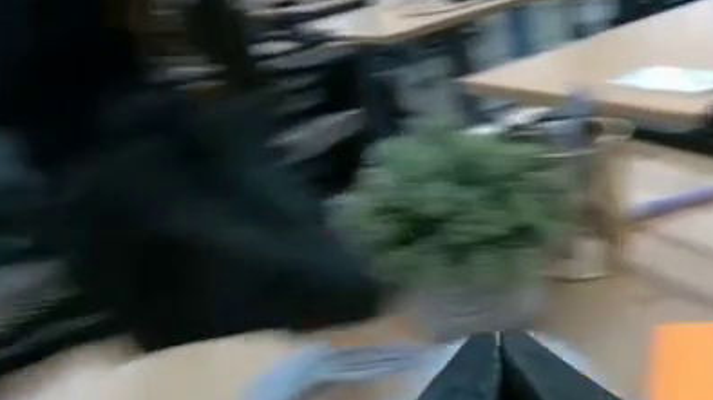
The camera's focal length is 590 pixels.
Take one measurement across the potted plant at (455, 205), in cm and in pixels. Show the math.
Real size ≈ 12.9 cm
Opposite edges: (431, 332), (469, 135)
Size in the image = √((469 - 431)² + (332 - 135)²) = 201 px
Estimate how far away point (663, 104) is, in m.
0.733
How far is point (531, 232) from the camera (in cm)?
35.2
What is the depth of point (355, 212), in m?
0.366
